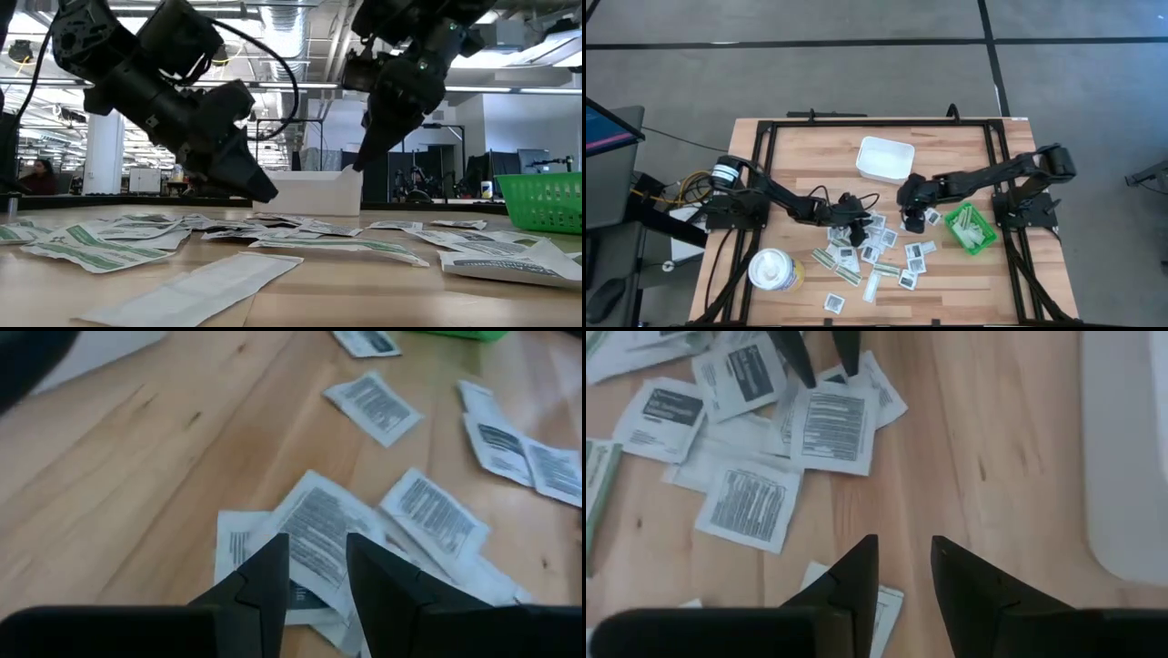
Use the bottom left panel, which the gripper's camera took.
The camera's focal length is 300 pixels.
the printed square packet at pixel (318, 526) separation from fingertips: 3.9 centimetres.
